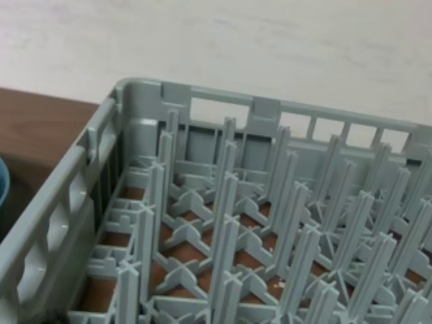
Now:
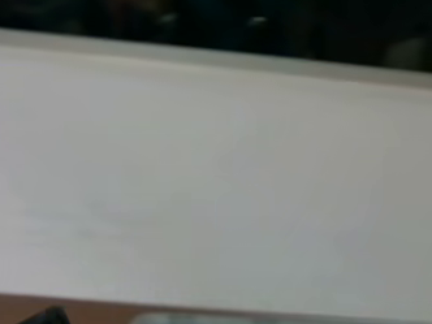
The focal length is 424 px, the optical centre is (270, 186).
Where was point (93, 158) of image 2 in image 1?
out of view
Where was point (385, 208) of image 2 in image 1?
[399, 19]
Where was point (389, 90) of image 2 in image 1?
out of view
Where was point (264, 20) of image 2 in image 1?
out of view
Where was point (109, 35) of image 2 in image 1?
out of view
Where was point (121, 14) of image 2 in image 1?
out of view
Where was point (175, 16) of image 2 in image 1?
out of view
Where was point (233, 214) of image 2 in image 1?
[233, 8]
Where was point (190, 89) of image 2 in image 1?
out of view
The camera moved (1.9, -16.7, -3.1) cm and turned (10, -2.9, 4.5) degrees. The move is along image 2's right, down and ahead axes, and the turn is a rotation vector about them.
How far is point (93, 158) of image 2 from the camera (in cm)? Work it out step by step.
In image 1: out of view, so can't triangulate
Depth by eye ≈ 56.9 cm
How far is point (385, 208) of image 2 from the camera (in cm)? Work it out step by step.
In image 1: (399, 19)
Lens distortion: small
Without the rotation = (399, 19) rotated by (-10, 2.9, -4.5) degrees = (405, 88)
Shift in y = 88 − 208 = -120 px
Pixels from centre = 88 − 186 = -98 px
Depth = (focal length × move down − pixels from centre × move ahead) / shift = (424 × (-16.7) − (-98) × (-3.1)) / (-120) = (-7080.8 − 303.8) / (-120) = -7384.6 / (-120) = 61.5 cm
